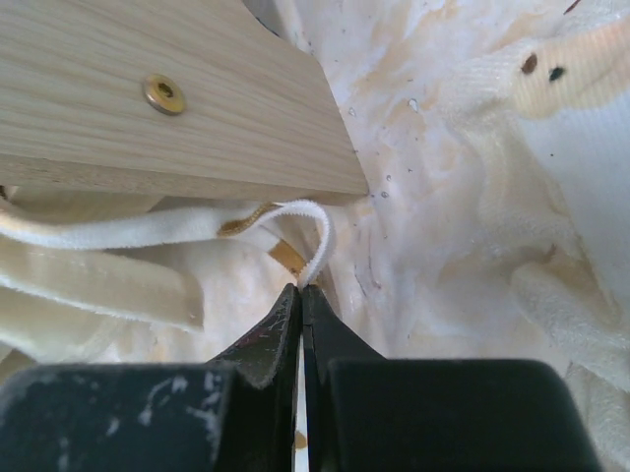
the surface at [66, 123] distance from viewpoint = 3.2 in
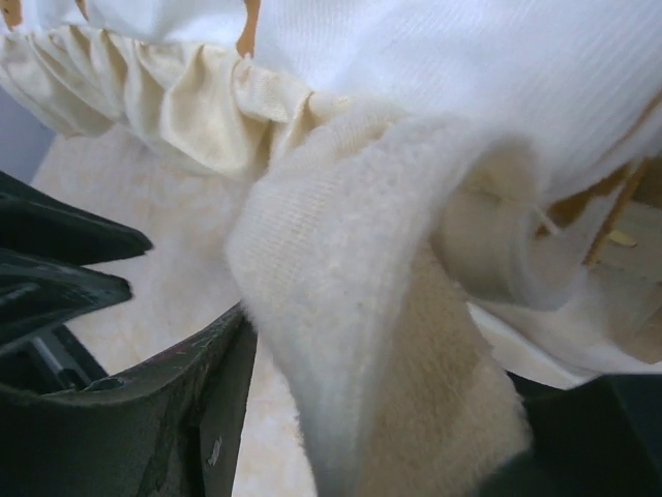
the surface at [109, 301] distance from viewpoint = 7.0 in
